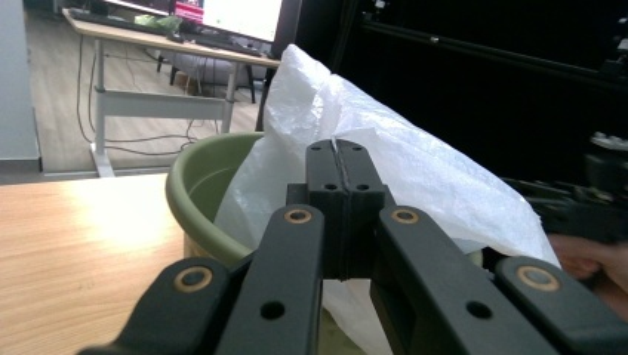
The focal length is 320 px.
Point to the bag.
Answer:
(413, 170)

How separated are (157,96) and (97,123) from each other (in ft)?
1.121

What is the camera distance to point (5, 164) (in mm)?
1432

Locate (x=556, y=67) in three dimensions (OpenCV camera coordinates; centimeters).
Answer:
(76.5, -34.8, 100.4)

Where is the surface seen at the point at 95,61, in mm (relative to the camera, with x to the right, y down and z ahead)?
(-1083, -577, 1582)

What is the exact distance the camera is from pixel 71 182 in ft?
1.617

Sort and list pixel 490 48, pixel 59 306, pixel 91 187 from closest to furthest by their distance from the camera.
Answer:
1. pixel 59 306
2. pixel 91 187
3. pixel 490 48

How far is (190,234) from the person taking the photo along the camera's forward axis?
155mm

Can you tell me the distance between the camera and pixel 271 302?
0.051 metres

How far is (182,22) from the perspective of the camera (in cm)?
174.2

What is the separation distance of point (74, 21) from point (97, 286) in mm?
1421

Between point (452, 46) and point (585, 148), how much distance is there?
576mm

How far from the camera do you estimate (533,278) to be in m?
0.055

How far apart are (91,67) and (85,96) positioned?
100.0cm

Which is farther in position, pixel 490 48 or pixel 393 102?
pixel 393 102

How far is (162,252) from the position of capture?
16.10 inches

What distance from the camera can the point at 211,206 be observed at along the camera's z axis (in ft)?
0.895

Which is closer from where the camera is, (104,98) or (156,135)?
(104,98)
